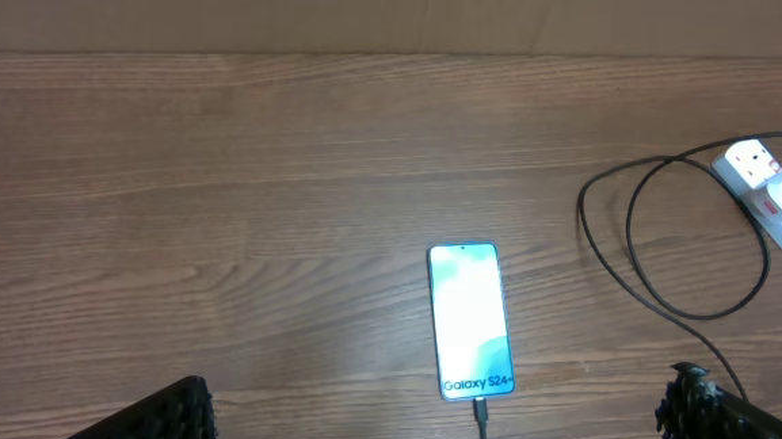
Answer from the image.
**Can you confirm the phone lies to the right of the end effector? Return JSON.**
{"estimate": true}

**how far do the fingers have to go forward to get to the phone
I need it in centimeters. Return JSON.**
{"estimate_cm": 29.9}

